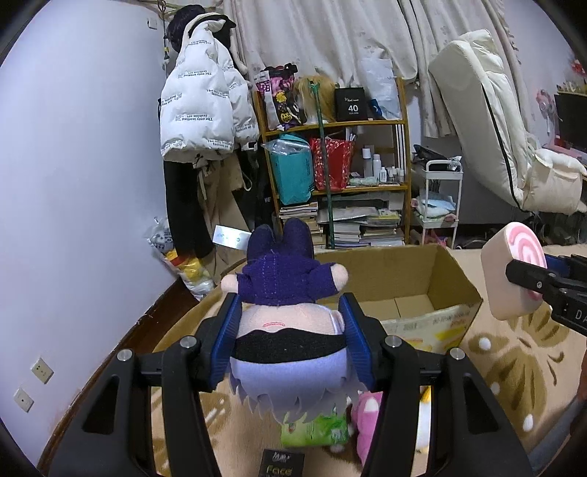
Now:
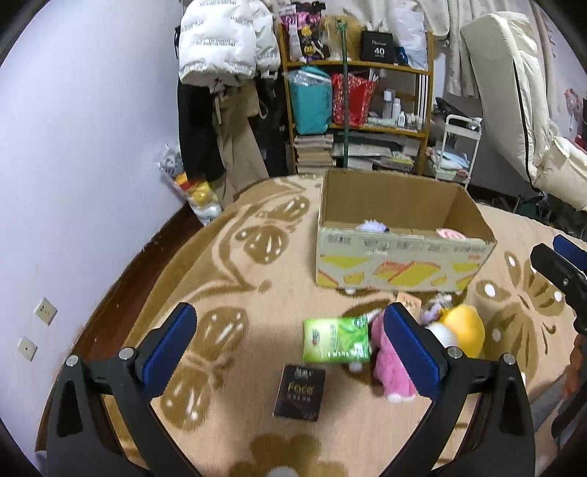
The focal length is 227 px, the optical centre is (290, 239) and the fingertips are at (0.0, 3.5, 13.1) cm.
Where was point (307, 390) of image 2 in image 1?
[286, 472]
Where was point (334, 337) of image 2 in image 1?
[310, 424]
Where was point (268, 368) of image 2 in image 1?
[249, 450]
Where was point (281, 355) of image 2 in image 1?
[261, 439]
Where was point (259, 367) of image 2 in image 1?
[241, 449]
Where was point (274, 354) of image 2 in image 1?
[255, 438]
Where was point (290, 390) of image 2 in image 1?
[269, 472]
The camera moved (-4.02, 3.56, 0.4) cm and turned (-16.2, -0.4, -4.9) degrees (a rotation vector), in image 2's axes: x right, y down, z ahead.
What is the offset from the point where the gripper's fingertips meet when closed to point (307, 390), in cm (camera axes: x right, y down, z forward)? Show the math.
In image 1: (286, 472)
Lens distortion: too large to triangulate
Estimated depth: about 20.0 cm
Right of the camera: about 1.8 cm
Down from the camera: about 16.0 cm
From the fingertips = (right, down, depth) - fingertips = (1.8, 16.0, 20.0) - (0.0, 3.5, 13.1) = (1.8, 12.5, 6.9) cm
Between the fingers? no
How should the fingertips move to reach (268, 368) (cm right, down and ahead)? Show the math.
In image 1: (249, 450)
Lens distortion: too large to triangulate
Estimated depth: about 23.9 cm
Right of the camera: about -2.6 cm
Down from the camera: about 15.5 cm
From the fingertips = (right, down, depth) - fingertips = (-2.6, 15.5, 23.9) - (0.0, 3.5, 13.1) = (-2.6, 12.0, 10.8) cm
Between the fingers? no
